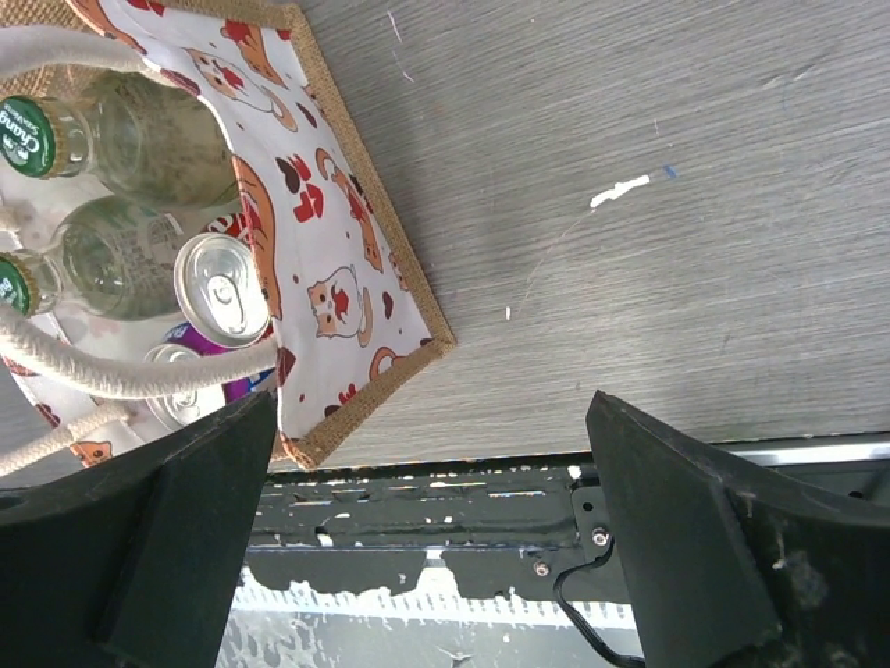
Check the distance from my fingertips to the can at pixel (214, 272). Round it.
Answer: 6 in from the fingertips.
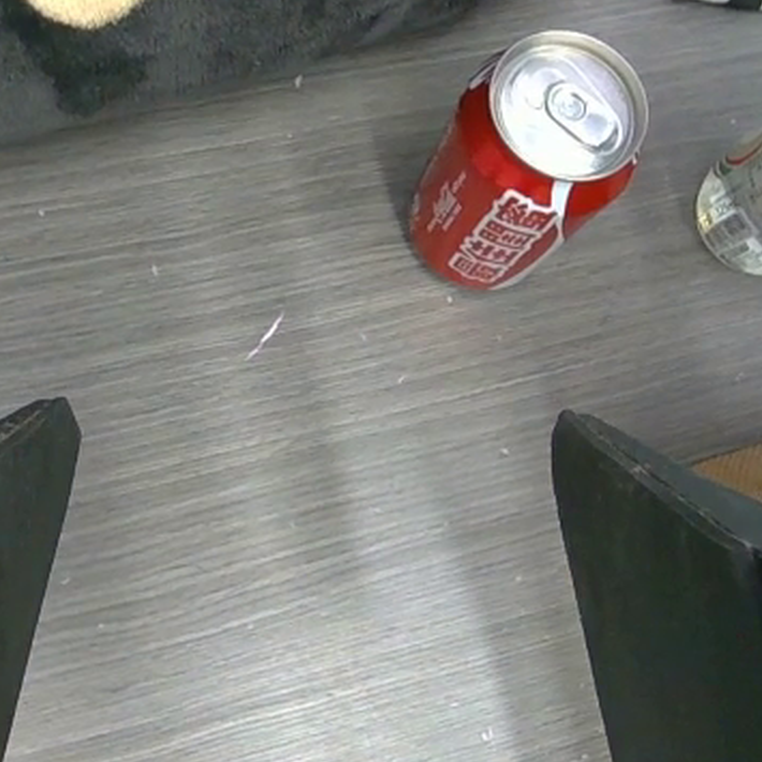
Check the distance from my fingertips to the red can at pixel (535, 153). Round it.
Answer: 6 in from the fingertips.
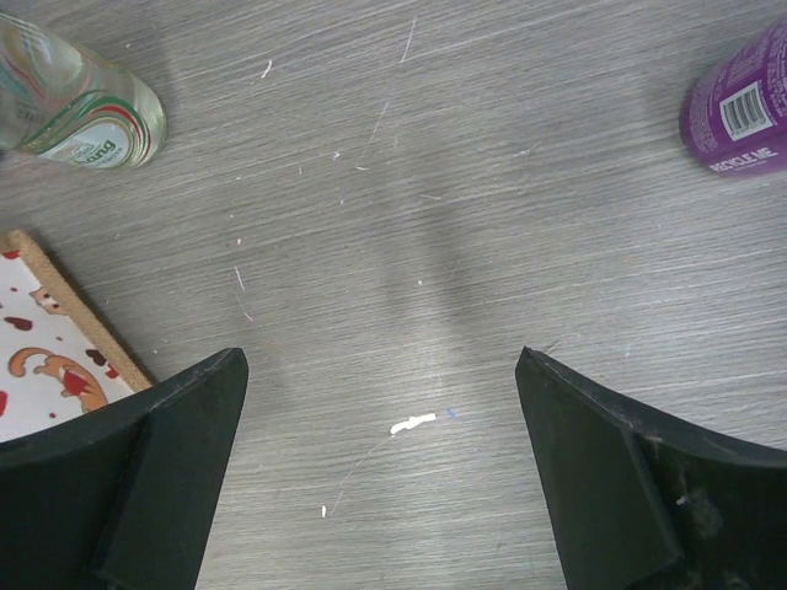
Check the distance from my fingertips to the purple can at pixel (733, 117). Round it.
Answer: 8 in from the fingertips.
